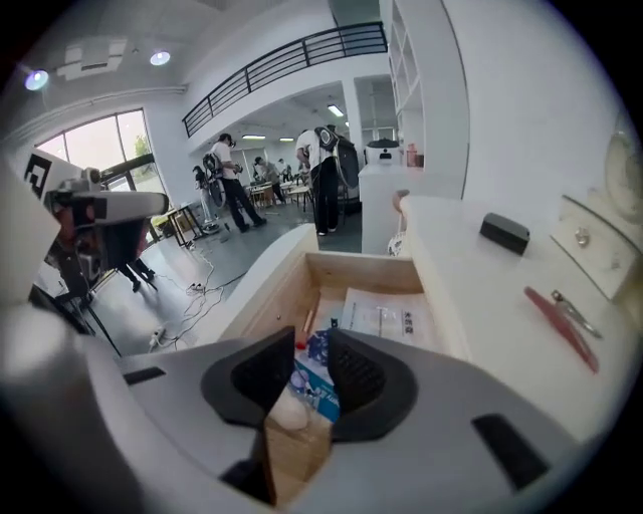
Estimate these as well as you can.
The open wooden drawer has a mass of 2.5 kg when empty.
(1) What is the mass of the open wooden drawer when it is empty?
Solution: The empty wooden drawer has a mass of 2.5 kg.
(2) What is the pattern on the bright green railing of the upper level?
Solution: The railing of the upper level is black rather than bright green, and it consists of horizontal bars.
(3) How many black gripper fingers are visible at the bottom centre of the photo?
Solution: There are two black gripper fingers.
(4) Depth of the point at [286, 210] minus depth of the blue packet at [322, 387]? Round it. Say it as you would aloud.
Solution: three hundred seven centimetres
(5) Tell me which of the thin stick at [306, 322] and the point at [447, 300] is more distant from the lens.
Solution: the thin stick at [306, 322]
(6) Camera-to-point at [362, 369] range? Round it. Say it as you would aloud.
Solution: seven centimetres
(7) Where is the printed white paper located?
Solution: Inside the open wooden drawer.
(8) the spot at [386, 316] further than 10 centimetres from cam
Solution: yep
